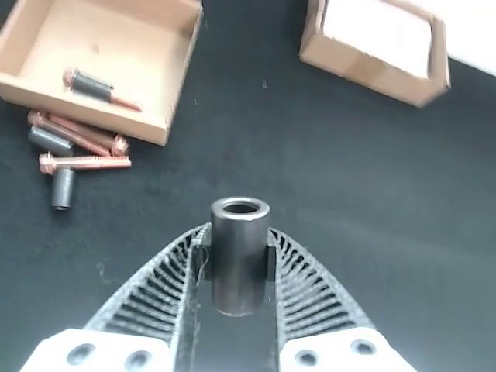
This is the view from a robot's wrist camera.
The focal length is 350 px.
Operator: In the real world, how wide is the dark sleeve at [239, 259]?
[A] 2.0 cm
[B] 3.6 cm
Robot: A
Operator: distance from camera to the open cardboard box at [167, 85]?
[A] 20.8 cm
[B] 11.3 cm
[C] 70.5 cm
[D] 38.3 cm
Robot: D
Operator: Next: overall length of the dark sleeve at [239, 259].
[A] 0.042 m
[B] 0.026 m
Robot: A
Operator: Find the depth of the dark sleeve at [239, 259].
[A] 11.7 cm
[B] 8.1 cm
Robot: A
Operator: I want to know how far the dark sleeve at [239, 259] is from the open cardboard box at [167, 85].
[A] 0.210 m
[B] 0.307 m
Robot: B
